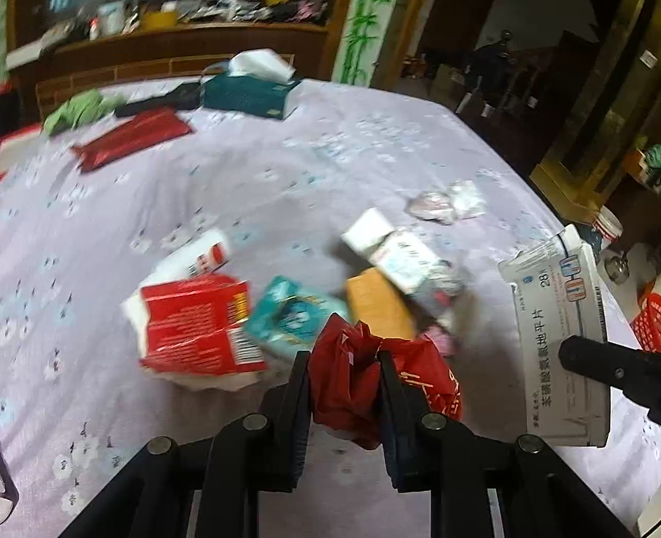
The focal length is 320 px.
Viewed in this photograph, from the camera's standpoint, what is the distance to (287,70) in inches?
16.03

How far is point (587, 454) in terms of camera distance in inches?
7.27

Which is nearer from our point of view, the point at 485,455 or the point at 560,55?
the point at 485,455

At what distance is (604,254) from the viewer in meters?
1.98

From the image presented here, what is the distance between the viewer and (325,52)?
0.92 meters

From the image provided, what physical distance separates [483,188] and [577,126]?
6.299 feet

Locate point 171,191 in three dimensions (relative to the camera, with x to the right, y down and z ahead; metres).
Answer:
(-0.172, -0.084, 0.308)

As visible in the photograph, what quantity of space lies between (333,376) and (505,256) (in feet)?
1.08

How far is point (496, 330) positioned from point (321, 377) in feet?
0.76

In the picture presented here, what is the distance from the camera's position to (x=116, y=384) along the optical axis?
173 mm

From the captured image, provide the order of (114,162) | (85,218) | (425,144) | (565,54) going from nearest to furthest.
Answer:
(85,218) → (114,162) → (425,144) → (565,54)

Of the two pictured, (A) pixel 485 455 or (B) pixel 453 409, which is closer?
(A) pixel 485 455

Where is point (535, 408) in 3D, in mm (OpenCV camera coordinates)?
(118, 80, 144)

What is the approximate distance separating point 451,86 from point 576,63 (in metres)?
1.54

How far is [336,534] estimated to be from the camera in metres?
0.14

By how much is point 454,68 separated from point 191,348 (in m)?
4.01

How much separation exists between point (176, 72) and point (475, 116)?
10.123ft

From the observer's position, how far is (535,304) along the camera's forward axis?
15.2cm

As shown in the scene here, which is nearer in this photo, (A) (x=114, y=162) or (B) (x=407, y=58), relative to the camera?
(A) (x=114, y=162)

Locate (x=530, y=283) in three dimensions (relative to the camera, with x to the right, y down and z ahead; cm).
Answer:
(11.2, 0.7, 15.4)

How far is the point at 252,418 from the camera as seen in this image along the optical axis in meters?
0.08

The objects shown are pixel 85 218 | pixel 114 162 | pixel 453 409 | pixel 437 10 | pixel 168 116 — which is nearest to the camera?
pixel 453 409

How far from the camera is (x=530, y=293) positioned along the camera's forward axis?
15.5cm
